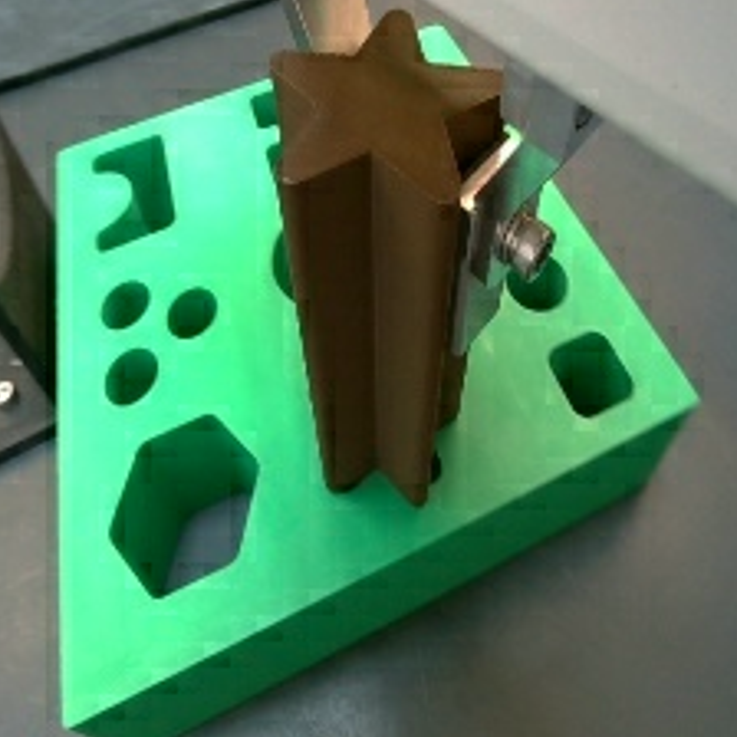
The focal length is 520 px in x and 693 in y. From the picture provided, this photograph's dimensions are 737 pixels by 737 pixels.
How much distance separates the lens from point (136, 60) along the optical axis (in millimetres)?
417

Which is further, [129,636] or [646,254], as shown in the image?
[646,254]

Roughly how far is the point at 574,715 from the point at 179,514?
171 mm

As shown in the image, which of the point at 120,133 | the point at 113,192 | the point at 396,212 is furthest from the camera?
the point at 120,133

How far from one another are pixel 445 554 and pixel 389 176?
11.1 cm

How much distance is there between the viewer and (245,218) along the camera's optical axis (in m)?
0.248

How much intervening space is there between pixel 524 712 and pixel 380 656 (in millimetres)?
56

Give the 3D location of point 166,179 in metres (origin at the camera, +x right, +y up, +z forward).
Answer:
(-0.116, 0.082, 0.298)

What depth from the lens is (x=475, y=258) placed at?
118 millimetres

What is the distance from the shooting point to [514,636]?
0.200m

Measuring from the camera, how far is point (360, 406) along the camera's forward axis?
0.505 ft

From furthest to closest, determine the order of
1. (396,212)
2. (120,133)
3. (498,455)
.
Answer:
1. (120,133)
2. (498,455)
3. (396,212)

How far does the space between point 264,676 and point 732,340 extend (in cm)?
25.4

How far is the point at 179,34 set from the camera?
432 mm

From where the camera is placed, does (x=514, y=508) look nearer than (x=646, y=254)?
Yes

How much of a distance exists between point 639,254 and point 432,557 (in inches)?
7.82

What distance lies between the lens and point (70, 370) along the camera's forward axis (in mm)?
212

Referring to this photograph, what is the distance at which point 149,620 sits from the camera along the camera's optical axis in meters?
0.163

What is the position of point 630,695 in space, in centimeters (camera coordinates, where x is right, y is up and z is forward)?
(9.8, -9.2, 18.7)

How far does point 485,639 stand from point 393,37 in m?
0.165

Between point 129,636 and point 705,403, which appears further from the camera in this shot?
point 705,403

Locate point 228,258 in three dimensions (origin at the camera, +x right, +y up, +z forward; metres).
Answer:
(-0.064, 0.038, 0.236)

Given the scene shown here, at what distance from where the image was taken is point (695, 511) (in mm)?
218
